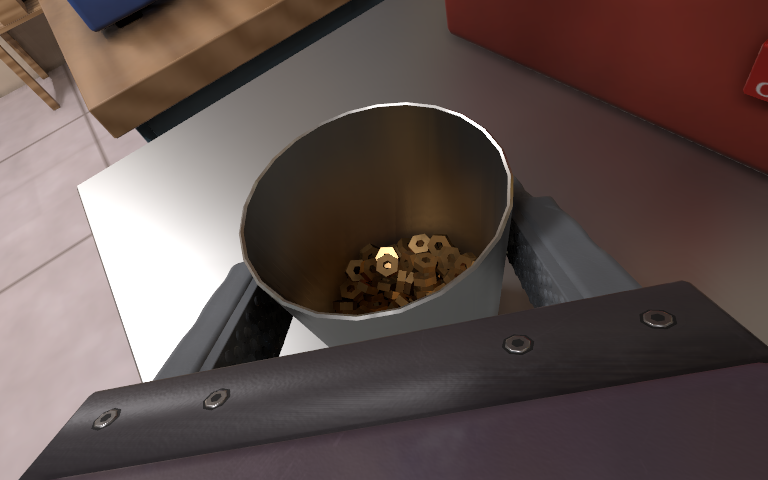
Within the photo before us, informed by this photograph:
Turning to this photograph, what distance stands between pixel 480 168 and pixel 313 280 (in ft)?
0.26

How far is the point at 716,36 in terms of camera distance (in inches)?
7.61

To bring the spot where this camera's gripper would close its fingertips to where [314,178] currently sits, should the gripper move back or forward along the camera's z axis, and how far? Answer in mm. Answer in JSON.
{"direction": "back", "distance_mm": 20}

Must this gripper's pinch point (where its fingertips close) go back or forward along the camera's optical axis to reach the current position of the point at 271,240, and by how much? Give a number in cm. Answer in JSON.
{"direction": "back", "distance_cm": 3.6}

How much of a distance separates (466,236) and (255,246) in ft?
0.30

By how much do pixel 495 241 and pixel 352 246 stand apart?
99 millimetres

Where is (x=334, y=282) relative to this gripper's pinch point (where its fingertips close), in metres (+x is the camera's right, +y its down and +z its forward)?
(-0.026, 0.027, 0.010)

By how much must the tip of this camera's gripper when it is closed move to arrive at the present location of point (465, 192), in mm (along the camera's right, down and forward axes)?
(28, -10, -20)

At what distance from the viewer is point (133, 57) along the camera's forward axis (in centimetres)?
41.9

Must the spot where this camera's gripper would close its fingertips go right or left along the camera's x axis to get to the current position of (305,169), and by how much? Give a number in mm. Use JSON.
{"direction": "left", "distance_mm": 33}

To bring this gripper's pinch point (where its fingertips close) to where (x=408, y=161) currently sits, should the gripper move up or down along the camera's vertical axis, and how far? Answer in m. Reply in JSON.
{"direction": "up", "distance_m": 0.023}

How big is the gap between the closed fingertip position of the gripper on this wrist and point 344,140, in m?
0.04

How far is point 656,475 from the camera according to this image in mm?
44

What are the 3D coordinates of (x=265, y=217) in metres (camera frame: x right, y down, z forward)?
(-0.041, -0.008, 0.148)

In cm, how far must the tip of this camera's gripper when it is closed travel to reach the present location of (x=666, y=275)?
13.0

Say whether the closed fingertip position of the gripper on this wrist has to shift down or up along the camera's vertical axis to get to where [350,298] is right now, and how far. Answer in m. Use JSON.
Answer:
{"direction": "down", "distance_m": 0.034}

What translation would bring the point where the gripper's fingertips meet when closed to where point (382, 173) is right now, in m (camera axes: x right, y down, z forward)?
(-0.004, -0.019, -0.009)

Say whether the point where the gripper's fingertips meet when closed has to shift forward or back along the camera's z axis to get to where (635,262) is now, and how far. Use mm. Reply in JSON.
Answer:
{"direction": "forward", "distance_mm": 21}

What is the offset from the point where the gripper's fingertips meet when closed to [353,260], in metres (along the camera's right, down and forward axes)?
(-0.018, 0.017, 0.014)

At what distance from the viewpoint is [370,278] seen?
19.7cm
